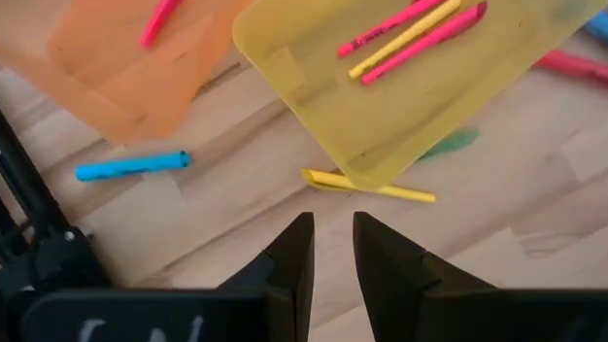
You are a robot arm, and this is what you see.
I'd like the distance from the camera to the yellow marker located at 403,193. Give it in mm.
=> 317
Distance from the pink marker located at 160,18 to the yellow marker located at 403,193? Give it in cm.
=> 30.7
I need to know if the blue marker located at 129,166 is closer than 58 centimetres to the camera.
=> Yes.
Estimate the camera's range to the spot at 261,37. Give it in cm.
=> 30.0
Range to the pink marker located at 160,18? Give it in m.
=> 0.324
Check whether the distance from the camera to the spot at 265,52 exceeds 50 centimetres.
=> No.
